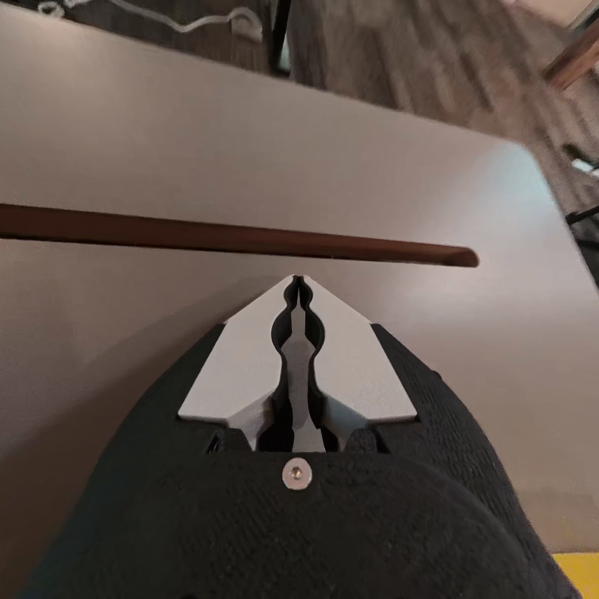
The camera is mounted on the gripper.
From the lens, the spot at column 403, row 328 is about 18 cm away.
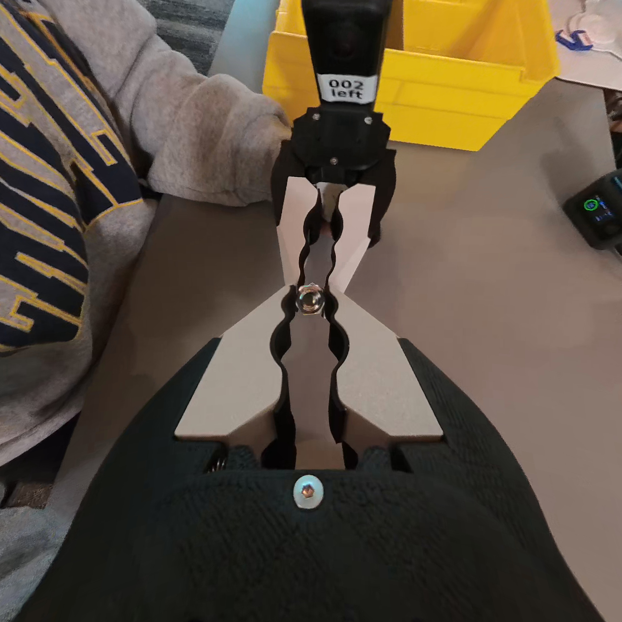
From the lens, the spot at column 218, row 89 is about 26 cm away.
